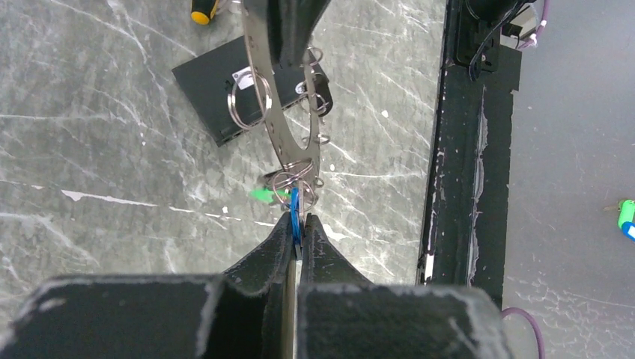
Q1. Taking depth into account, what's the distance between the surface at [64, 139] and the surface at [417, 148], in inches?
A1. 17.0

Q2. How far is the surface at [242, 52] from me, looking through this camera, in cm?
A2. 38.5

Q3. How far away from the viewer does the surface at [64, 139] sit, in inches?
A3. 14.1

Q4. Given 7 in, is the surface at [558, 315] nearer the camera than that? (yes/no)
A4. No

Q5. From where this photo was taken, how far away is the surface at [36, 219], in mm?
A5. 344

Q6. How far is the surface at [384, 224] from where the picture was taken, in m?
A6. 0.422

